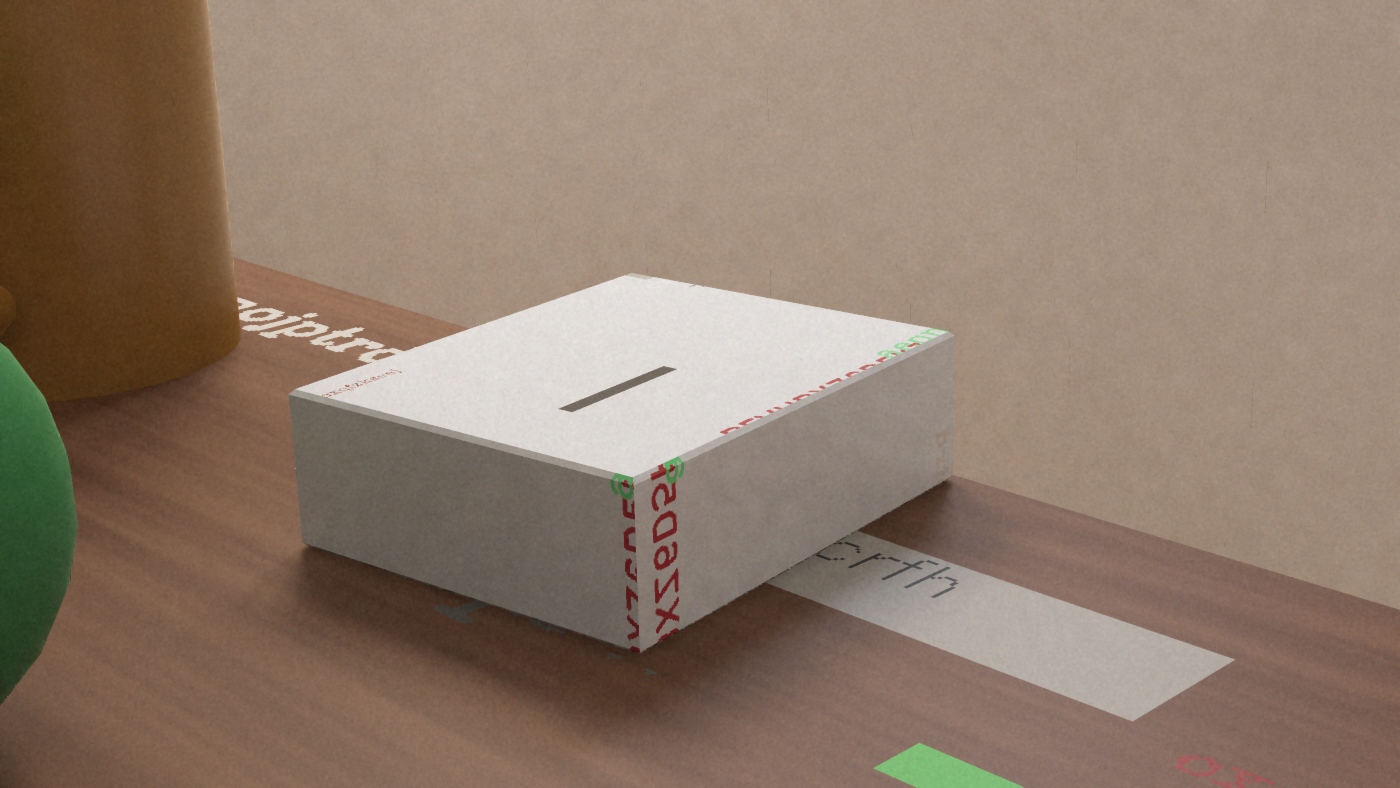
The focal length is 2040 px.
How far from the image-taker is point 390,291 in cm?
91.3

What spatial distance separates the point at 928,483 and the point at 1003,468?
33.9 centimetres

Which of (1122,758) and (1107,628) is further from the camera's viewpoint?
(1107,628)

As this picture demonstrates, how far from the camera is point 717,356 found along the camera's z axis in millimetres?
333

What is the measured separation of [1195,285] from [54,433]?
1.380ft

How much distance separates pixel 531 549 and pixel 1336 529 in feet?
1.193

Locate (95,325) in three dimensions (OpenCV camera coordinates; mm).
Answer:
(-120, -14, 404)

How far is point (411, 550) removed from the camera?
314 millimetres

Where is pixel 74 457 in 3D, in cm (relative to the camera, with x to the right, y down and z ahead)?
(-11.5, 1.2, 37.4)

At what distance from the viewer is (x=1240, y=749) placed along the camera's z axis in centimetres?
25.9

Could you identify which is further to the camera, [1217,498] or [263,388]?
[1217,498]

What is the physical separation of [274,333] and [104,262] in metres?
0.053

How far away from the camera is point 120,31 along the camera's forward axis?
0.392m

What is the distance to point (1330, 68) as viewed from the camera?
560 millimetres

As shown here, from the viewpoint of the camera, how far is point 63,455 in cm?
25.8

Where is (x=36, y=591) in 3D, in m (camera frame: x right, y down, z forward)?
(-0.081, 0.024, 0.248)

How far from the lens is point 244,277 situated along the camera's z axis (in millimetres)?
493

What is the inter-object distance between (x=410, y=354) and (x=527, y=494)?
0.054 m

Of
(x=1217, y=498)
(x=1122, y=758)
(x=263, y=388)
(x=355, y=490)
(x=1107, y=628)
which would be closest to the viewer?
(x=1122, y=758)

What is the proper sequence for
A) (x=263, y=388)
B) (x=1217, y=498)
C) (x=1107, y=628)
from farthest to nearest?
(x=1217, y=498) → (x=263, y=388) → (x=1107, y=628)

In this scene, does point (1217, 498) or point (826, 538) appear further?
point (1217, 498)

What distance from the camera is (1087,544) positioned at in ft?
1.062
